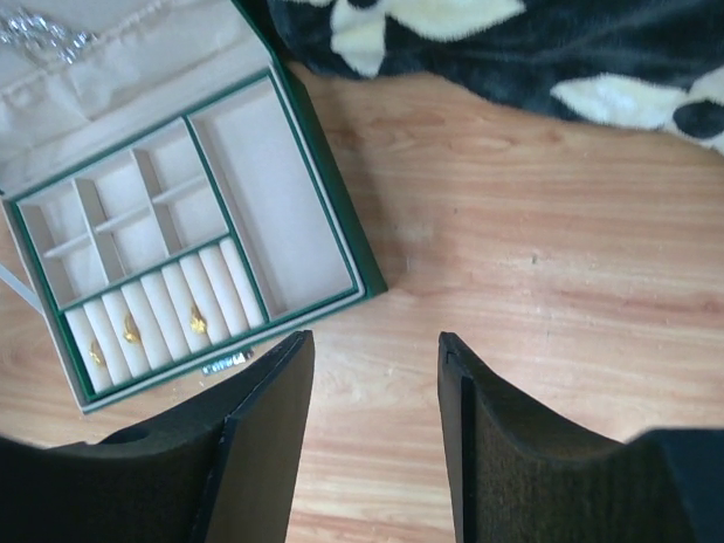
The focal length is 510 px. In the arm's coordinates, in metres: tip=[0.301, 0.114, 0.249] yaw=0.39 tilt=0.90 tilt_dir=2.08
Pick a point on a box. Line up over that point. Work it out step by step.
Box: pixel (147, 149)
Where the gripper would land: (431, 312)
Error right in the picture ≈ -0.194 m
Error up in the picture ≈ 0.117 m
Picture right, in the arm's axes = (cos(yaw), sin(yaw)) = (cos(0.39), sin(0.39)) = (0.925, 0.380)
Picture up, in the arm's axes = (-sin(yaw), cos(yaw)) = (-0.380, 0.925)
Move = error right × picture right + error up × picture up = -0.194 × (0.925, 0.380) + 0.117 × (-0.380, 0.925) = (-0.224, 0.035) m
New position = tip + move = (0.301, 0.114) + (-0.224, 0.035) = (0.077, 0.149) m
Distance to move = √((-0.224)² + 0.035²) = 0.227 m
Already lined up (within 0.02 m)? 0.227 ≥ 0.02, so no
